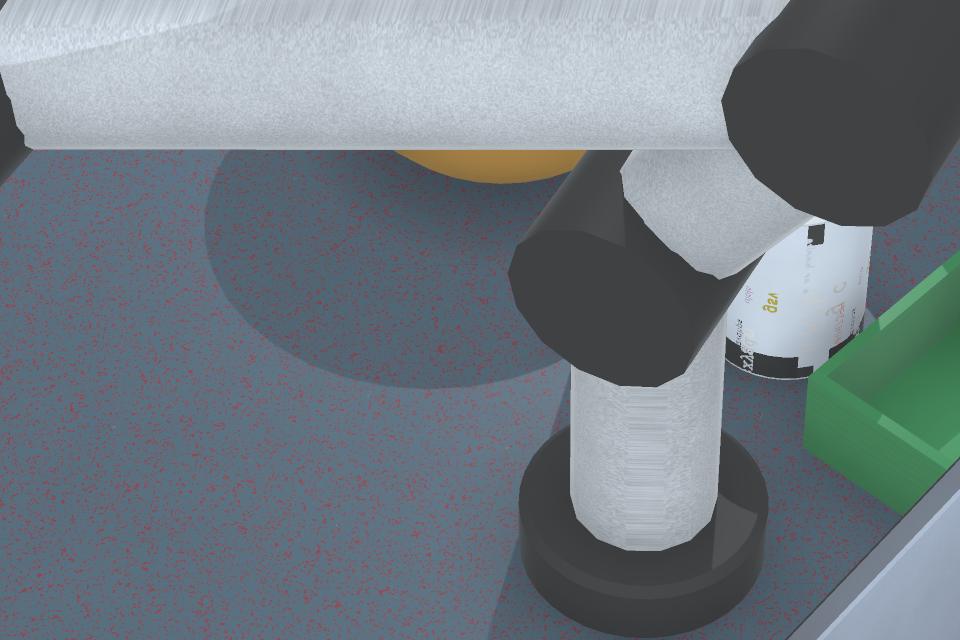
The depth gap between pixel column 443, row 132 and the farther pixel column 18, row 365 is 0.32 meters.
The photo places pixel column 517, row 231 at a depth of 1.74 meters.
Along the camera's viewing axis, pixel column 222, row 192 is 1.76 meters out.
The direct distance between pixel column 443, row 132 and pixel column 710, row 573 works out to 0.28 meters.
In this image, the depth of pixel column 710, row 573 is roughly 1.55 meters.
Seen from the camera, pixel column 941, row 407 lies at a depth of 1.65 meters.
